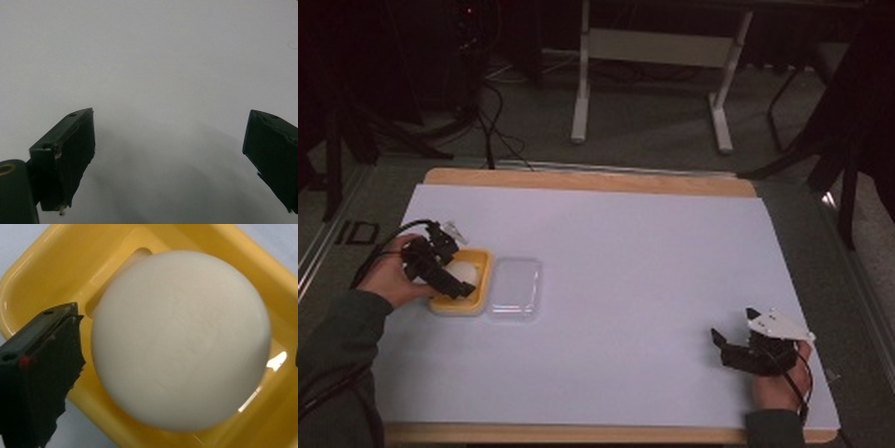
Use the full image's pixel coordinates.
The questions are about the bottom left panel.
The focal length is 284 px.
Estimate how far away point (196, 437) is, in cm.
12.3
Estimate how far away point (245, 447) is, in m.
0.115
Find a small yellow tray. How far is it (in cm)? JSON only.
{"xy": [57, 266], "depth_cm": 11.8}
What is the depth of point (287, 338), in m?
0.126
